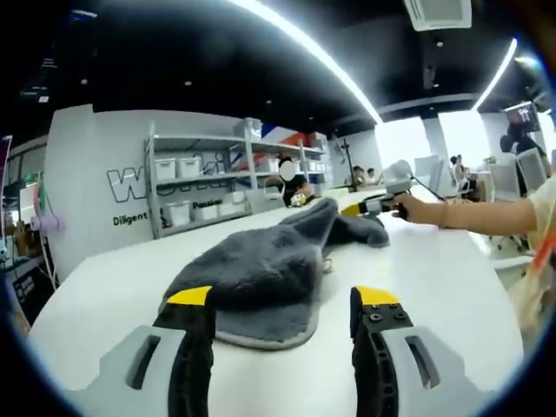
(1) Can you tell how far the point at 210,191 is from the camera? Answer in a sentence.
Solution: Along the camera's viewing axis, the point at 210,191 is 9.4 ft out.
(2) Range to the point at 252,50? Answer in a sentence.
Solution: The picture puts the point at 252,50 at a depth of 5.5 ft.
(3) Say the depth of the point at 265,194. Answer in a sentence.
Solution: The picture puts the point at 265,194 at a depth of 6.5 ft.
(4) what's the real distance the point at 210,191 to the point at 162,200
Answer in a sentence.
Solution: The actual distance between the point at 210,191 and the point at 162,200 is close to 2.8 ft.
(5) From where this photo was taken, how far away is the point at 363,222? Answer in a sentence.
Solution: The z-distance from the camera to the point at 363,222 is 1.1 ft.
(6) Depth estimate for the point at 162,200, please. Answer in a sentence.
Solution: Measured from the camera, the point at 162,200 is 7.3 ft away.
